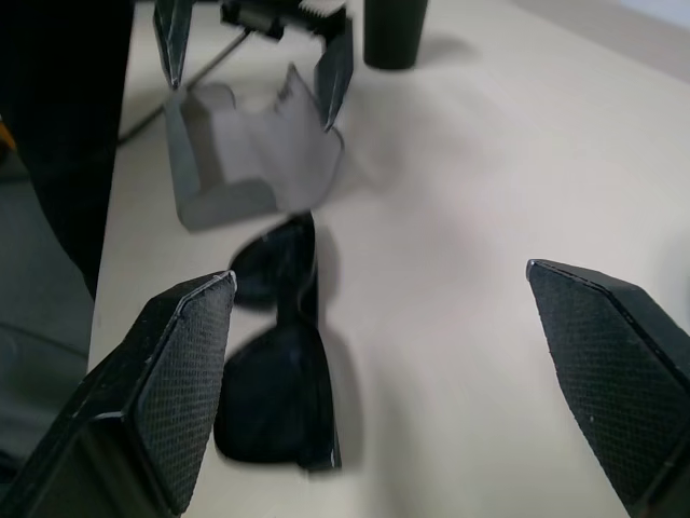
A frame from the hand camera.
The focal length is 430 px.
**In this picture, how far from the camera is point (630, 488)? Reply in plain English.**
6.6 centimetres, roughly.

**What's the distance between point (132, 430) and point (630, 488)? Reply in plain English.**
The distance is about 7.5 centimetres.

**Work out how far point (378, 19) is from point (210, 209). Reply in plain English.**
approx 28.8 centimetres

**Estimate how far from the lens point (361, 420) is. Reply in plain English.**
Maybe 18.0 centimetres.

**Find the real distance, not the image one, between point (212, 371) and point (608, 418). Reply in plain English.**
The distance is about 7.3 centimetres.

